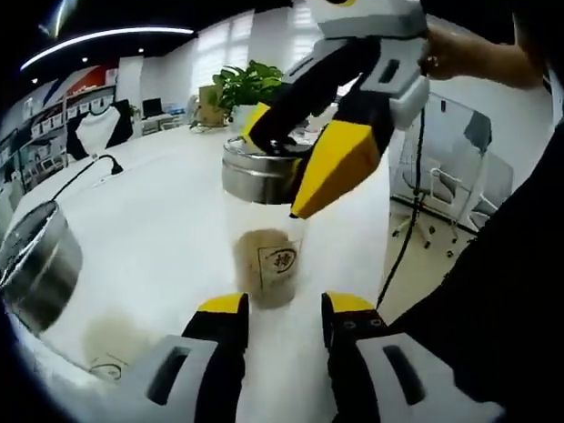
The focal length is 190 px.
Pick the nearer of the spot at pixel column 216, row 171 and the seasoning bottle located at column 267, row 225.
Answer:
seasoning bottle located at column 267, row 225
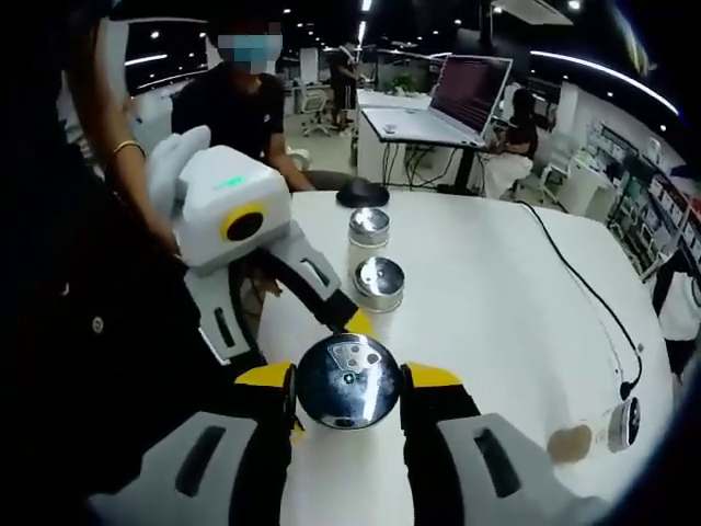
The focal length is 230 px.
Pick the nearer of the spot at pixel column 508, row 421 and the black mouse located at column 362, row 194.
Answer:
spot at pixel column 508, row 421
